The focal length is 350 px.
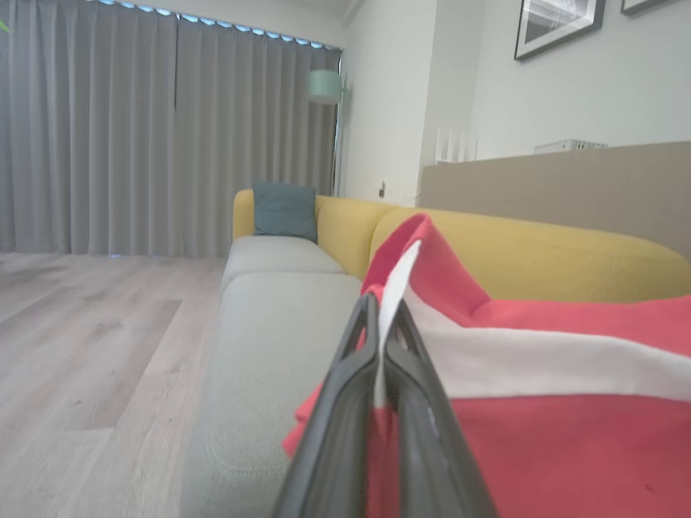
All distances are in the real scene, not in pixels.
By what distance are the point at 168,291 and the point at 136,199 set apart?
1.35 meters

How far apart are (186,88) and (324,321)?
308.3 centimetres

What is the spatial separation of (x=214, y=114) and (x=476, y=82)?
2.38 metres

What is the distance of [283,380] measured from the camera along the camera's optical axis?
641 mm

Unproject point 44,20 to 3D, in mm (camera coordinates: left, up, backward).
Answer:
(2321, 1846, -2842)

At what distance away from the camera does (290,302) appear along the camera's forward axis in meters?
1.07

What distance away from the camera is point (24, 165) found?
296.2 centimetres

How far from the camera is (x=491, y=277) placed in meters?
0.78

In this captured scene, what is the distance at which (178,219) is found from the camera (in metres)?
3.33

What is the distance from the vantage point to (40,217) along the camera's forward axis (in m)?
3.03

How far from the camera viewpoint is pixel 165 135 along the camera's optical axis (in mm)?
3196

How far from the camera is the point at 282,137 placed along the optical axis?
3.46 m

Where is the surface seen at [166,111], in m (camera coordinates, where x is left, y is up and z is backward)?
(1.524, 1.259, -3.173)

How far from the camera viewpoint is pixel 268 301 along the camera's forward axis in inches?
42.00

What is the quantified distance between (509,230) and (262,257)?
4.161 feet

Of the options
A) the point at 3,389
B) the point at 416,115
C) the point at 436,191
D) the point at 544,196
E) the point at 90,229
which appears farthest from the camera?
the point at 90,229

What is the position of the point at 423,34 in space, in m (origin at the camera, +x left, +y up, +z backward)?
(-0.405, 1.165, -1.824)

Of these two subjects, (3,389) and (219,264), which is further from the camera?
(219,264)

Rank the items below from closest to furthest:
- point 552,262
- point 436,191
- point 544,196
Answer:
point 552,262, point 544,196, point 436,191

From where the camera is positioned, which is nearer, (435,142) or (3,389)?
(3,389)

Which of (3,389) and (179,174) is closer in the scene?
(3,389)

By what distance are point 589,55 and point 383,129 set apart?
1.32m

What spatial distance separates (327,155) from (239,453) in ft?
11.10
